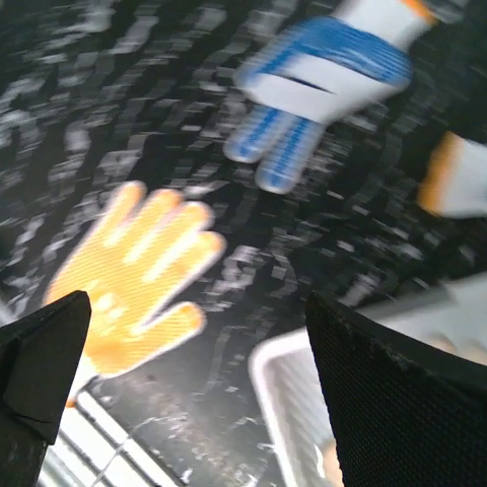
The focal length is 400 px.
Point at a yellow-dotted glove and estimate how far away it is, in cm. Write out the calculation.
Position in the image: (148, 249)
Endpoints: (89, 358), (198, 203)
Size in pixels = √((198 − 89)² + (358 − 203)²) = 189 px
Actual size ≈ 18.1 cm
Distance = focal length × actual size ÷ size in pixels = 400 × 18.1 ÷ 189 = 38.3 cm
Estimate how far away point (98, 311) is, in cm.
38.3
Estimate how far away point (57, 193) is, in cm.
41.4
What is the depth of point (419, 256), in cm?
35.1
